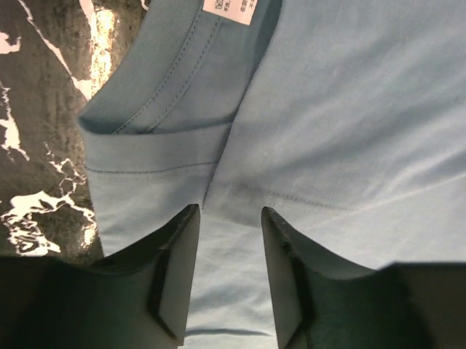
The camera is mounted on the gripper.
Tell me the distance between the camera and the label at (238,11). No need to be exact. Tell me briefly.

About 112mm.

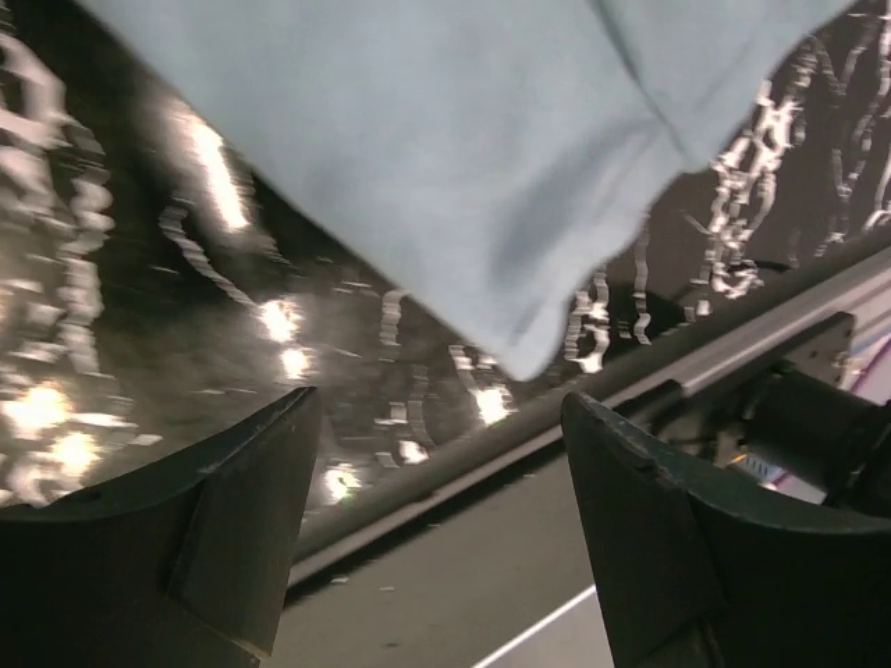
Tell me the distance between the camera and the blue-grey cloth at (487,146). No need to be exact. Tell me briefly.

About 209mm.

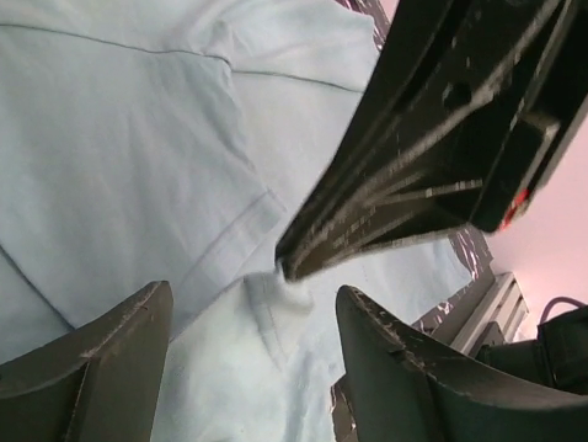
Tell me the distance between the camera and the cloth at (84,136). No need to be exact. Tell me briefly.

About 257mm.

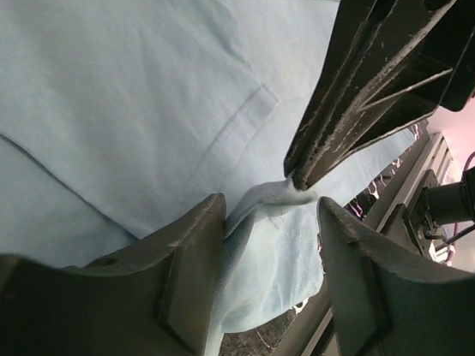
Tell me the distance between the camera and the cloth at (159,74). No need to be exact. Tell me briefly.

About 233mm.

